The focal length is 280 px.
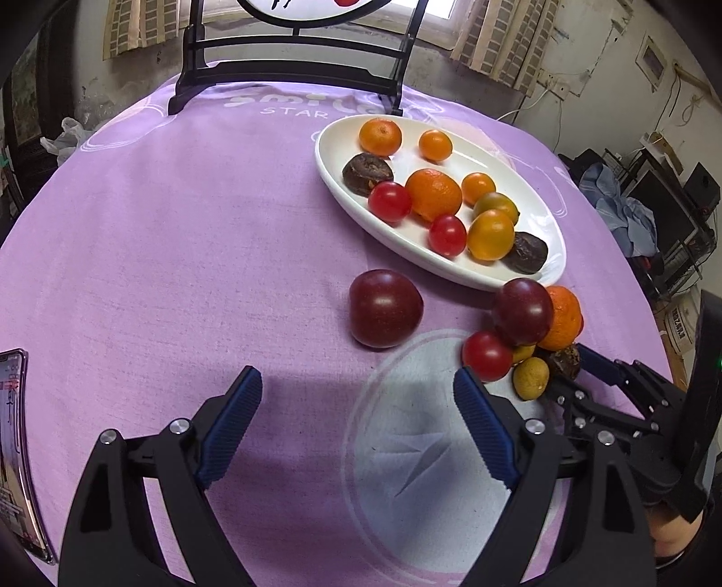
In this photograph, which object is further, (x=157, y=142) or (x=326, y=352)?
(x=157, y=142)

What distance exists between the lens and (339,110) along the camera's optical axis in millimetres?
315

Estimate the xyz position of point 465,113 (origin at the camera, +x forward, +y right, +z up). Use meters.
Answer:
(0.429, 0.214, 0.363)

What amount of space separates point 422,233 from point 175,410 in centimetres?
19.9

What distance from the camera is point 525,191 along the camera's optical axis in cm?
26.8

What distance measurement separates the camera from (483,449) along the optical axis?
3.08 inches

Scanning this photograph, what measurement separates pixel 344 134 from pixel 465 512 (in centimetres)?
31.3

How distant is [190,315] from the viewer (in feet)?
0.452

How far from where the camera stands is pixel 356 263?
0.182 meters

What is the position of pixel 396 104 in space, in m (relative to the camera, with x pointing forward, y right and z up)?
(0.334, 0.058, 0.283)

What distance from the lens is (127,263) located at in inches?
5.59

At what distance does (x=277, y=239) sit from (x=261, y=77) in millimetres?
351

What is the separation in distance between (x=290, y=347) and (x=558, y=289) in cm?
17.2

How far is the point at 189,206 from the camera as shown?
0.179m

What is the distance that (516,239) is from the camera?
0.194 meters

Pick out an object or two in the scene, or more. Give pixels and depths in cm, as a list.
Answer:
- purple cloth (181, 253): 15.6 cm
- dark plum (385, 308): 13.1 cm

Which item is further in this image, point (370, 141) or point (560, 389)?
point (370, 141)

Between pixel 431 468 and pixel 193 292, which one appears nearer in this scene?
pixel 431 468
